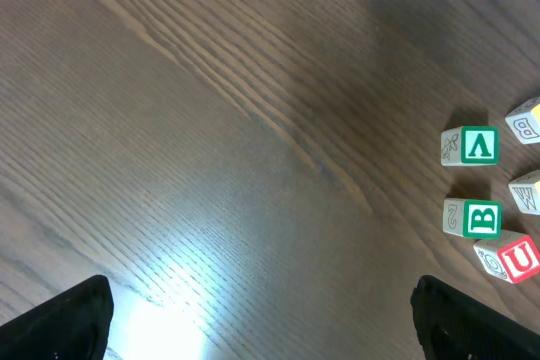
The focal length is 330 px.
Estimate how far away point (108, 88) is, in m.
0.297
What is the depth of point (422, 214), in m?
0.289
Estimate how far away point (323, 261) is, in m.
0.291
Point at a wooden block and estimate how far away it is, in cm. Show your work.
Location: (509, 255)
Opposite edges: (485, 269), (533, 243)
Span in pixels = √((533 - 485)² + (269 - 243)²) = 55 px
Real span ≈ 4.3 cm
Distance = focal length × real span / span in pixels = 330 × 4.3 / 55 = 25.8 cm
